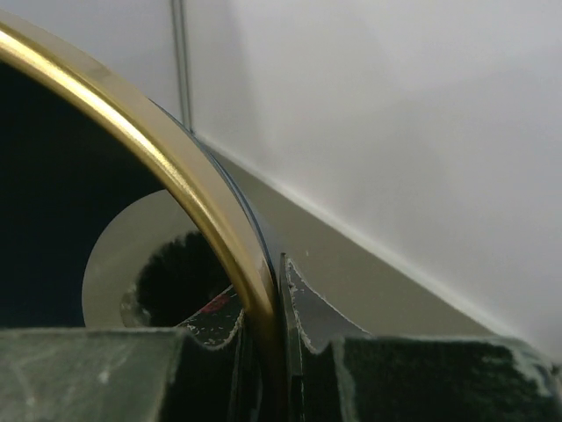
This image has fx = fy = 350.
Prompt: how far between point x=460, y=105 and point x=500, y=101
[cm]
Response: Estimated: 6.2 centimeters.

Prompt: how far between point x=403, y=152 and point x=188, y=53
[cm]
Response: Estimated: 66.9 centimeters.

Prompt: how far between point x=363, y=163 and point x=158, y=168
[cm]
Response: Estimated: 76.9 centimeters.

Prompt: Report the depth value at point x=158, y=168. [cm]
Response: It's 7.9 centimeters away.

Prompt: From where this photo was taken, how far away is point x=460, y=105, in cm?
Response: About 61.4 centimeters from the camera.

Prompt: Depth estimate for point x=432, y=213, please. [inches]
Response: About 30.0 inches.

